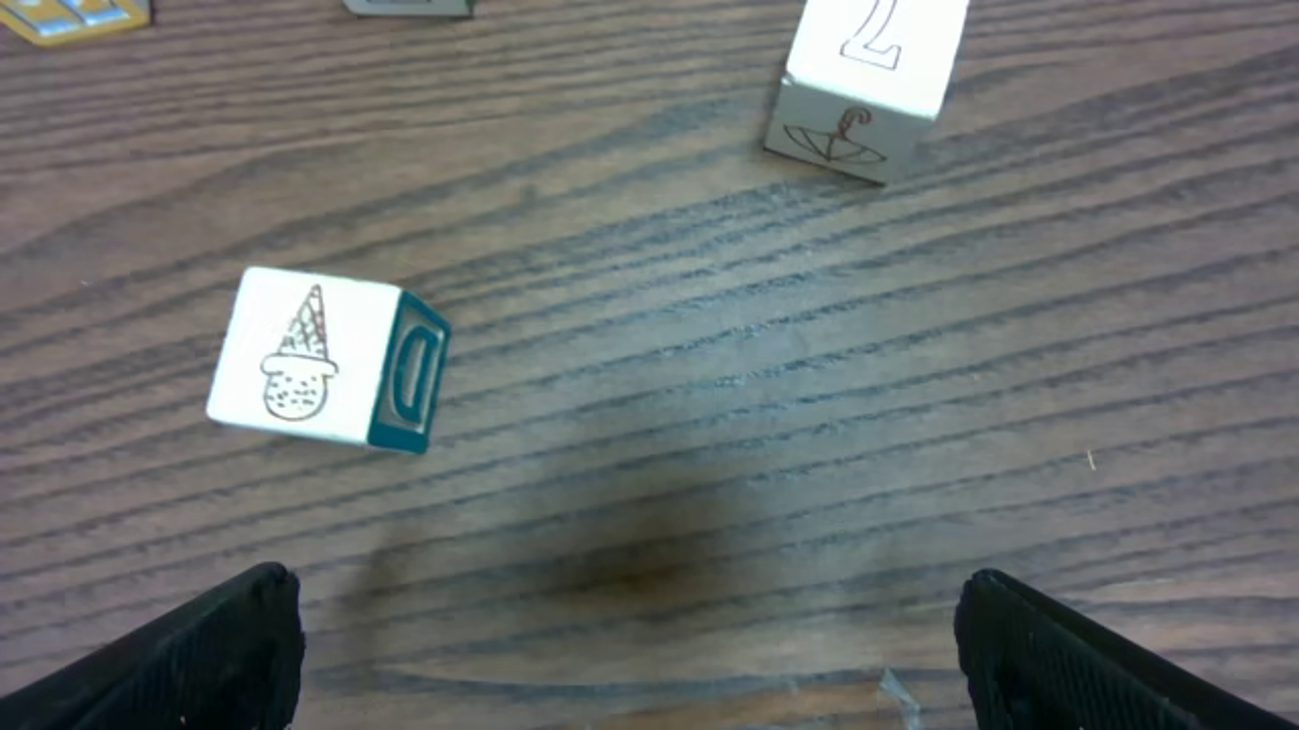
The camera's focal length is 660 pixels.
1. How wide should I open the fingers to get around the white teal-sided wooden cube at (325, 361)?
Approx. 0.040 meters.
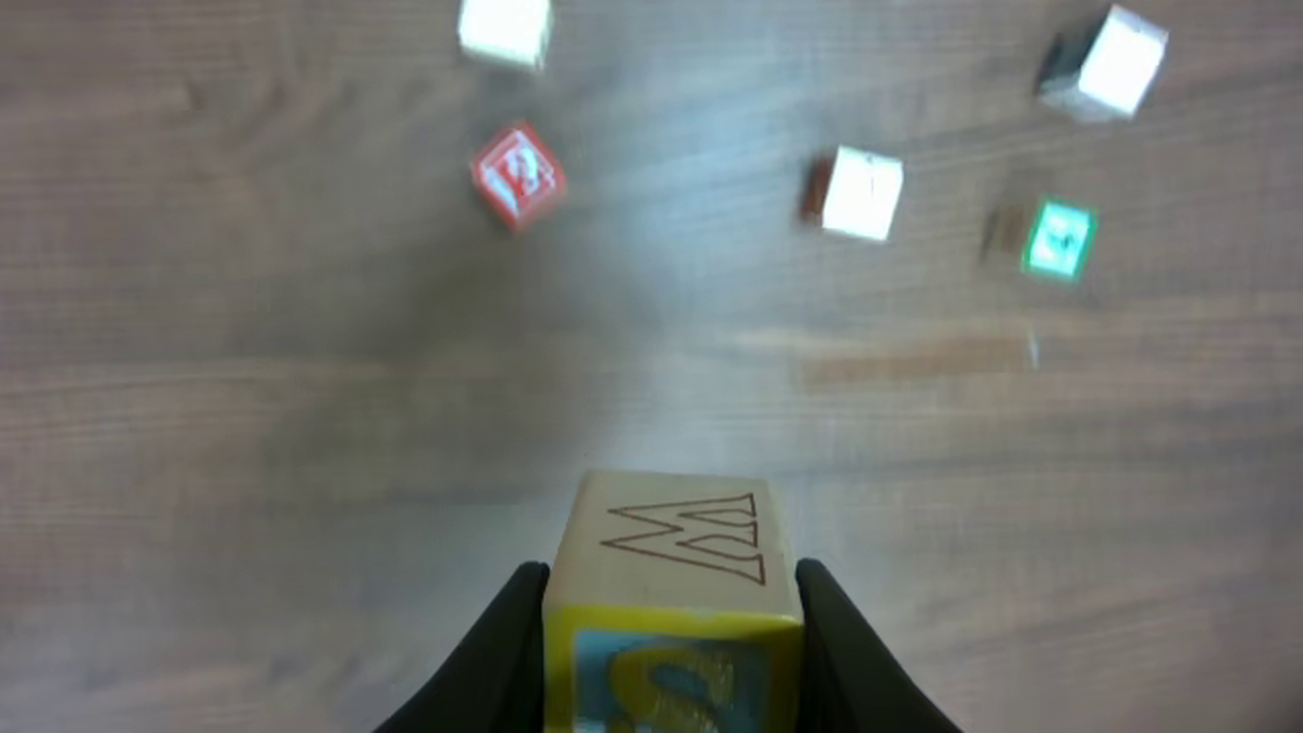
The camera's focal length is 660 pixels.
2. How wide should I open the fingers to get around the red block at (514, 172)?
Approx. 0.033 meters.
